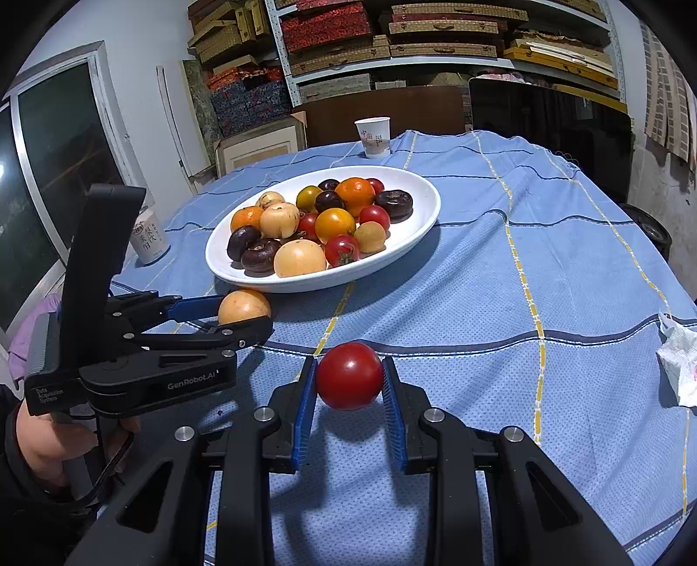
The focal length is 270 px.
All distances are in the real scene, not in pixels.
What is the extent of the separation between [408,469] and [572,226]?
0.305m

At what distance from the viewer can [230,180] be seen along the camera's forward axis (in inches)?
24.58

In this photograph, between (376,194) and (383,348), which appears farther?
(376,194)

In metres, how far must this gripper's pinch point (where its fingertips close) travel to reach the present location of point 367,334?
0.052

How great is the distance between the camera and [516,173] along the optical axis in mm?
318

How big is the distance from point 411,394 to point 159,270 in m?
0.412

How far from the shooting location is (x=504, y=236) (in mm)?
233

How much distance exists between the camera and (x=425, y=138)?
56.9 centimetres

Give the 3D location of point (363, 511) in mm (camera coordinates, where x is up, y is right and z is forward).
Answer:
(-100, 6, 96)

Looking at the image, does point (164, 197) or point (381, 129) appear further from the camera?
point (164, 197)

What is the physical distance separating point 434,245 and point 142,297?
261 mm

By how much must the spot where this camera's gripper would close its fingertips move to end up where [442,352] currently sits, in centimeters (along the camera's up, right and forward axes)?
(0.1, 5.7, 3.0)

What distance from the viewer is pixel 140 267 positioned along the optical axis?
0.367 metres

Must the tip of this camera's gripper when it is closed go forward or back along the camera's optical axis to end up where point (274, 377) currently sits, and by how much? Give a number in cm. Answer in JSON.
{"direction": "forward", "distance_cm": 4.1}

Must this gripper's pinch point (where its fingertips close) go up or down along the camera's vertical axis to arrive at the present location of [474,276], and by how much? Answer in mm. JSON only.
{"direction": "up", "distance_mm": 53}

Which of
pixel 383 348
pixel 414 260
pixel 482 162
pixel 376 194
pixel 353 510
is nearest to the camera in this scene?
pixel 353 510

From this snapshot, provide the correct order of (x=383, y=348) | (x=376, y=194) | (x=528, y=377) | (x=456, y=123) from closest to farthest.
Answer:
(x=528, y=377) → (x=383, y=348) → (x=376, y=194) → (x=456, y=123)

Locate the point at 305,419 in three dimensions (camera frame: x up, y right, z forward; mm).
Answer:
(-42, -15, 84)

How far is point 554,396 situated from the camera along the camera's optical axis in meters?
0.114

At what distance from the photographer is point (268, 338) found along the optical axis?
19.6 centimetres

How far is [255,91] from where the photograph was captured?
1.198 meters

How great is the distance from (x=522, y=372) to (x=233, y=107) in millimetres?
1905

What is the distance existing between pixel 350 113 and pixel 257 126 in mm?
618

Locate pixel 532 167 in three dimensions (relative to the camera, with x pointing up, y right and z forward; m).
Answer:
(0.208, 0.295, 0.323)

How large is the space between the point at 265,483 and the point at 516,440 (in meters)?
0.072

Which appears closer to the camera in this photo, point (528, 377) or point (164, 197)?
point (528, 377)

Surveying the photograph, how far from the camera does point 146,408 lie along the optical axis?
85mm
